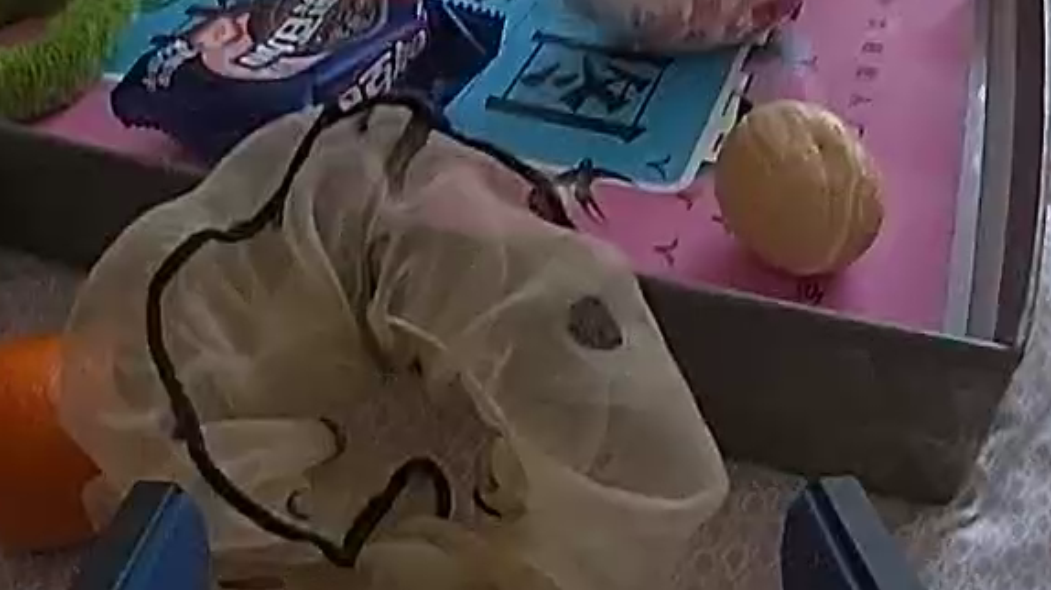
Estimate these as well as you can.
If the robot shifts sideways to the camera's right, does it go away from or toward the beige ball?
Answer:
toward
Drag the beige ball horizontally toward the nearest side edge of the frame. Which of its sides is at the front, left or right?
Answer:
right
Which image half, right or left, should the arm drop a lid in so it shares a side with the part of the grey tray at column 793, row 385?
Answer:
right
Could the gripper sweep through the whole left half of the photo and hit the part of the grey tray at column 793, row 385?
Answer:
no
